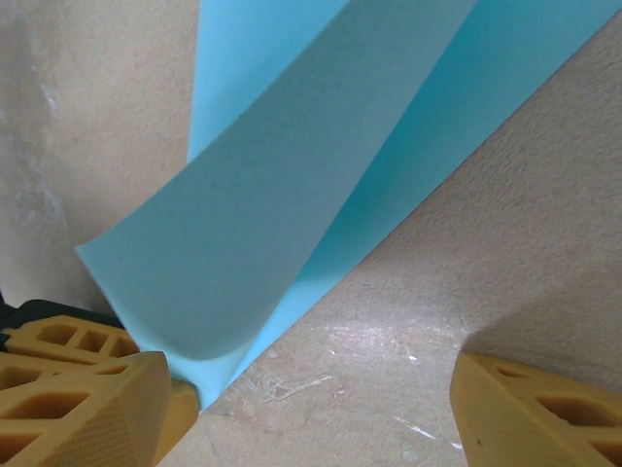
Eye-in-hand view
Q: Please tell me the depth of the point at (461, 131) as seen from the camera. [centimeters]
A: 7.6 centimeters.
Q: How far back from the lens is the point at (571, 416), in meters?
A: 0.072 meters.
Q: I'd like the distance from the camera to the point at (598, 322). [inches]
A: 3.0 inches.
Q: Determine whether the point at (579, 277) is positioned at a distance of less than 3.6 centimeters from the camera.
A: Nope.
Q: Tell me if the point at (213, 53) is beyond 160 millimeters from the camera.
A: Nope.
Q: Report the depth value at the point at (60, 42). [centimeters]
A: 12.6 centimeters.
